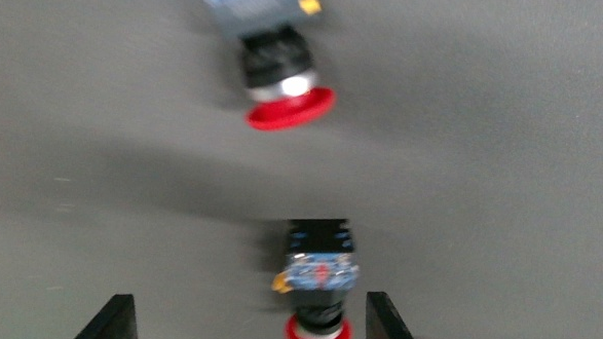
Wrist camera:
**What depth does the camera see the red button at column 316, row 293 at? Use cm. A rough figure will do.**
It's roughly 21 centimeters from the lens.

**Left of the end effector or right of it, where's the red button at column 316, row 293?**
Right for the red button at column 316, row 293.

